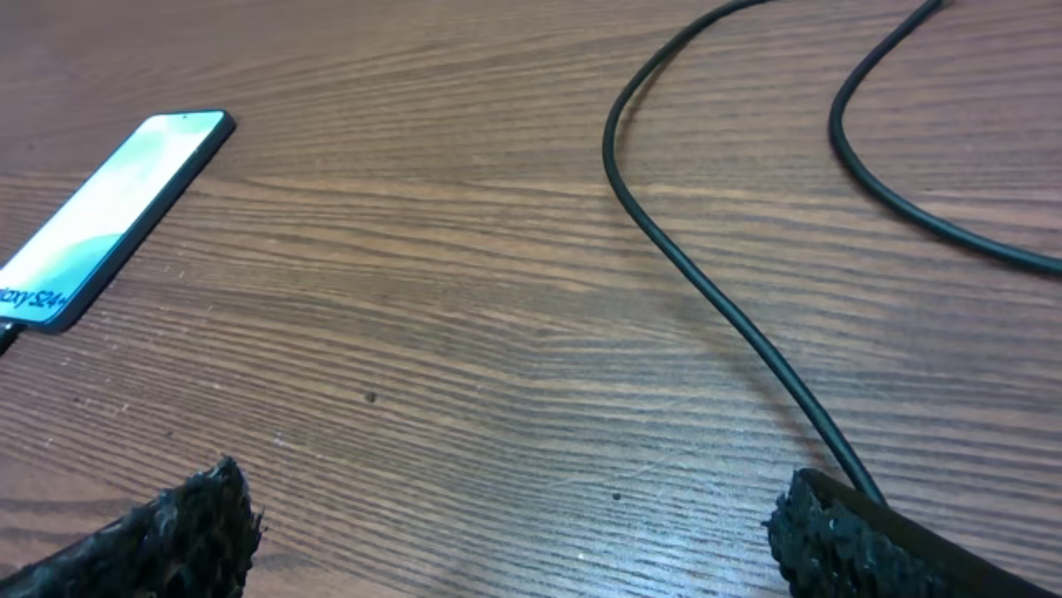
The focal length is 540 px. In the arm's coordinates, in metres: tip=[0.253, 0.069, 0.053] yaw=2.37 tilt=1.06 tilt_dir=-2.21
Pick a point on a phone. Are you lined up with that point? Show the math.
Phone: pixel (68, 259)
Spot straight below the gripper: (577, 560)
Error right in the image ≈ -0.262 m
Error up in the image ≈ 0.149 m
Image right, in the arm's axes = (cos(yaw), sin(yaw)) = (cos(2.37), sin(2.37)) = (-0.717, 0.697)
Image up, in the arm's axes = (-sin(yaw), cos(yaw)) = (-0.697, -0.717)
Move = error right × image right + error up × image up = -0.262 × (-0.717, 0.697) + 0.149 × (-0.697, -0.717) = (0.084, -0.289) m
New position = tip + move = (0.253, 0.069) + (0.084, -0.289) = (0.337, -0.220) m
Distance to move = √(0.084² + (-0.289)²) = 0.301 m
Lined up (within 0.02 m)? 0.301 ≥ 0.02, so no
